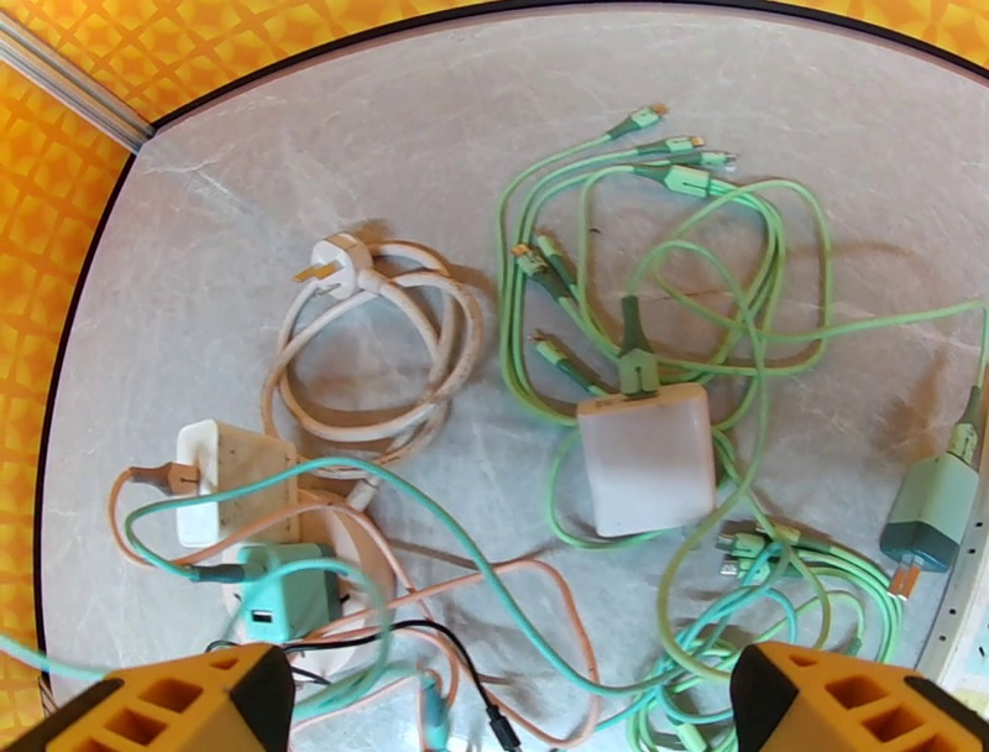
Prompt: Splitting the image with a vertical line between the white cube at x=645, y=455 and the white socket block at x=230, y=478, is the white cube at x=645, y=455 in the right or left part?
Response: Right.

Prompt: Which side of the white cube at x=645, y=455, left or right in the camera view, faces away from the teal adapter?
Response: Right.

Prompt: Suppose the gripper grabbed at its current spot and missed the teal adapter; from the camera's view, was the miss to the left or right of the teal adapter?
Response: Right.

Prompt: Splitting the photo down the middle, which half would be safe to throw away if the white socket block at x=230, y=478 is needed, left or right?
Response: Right.

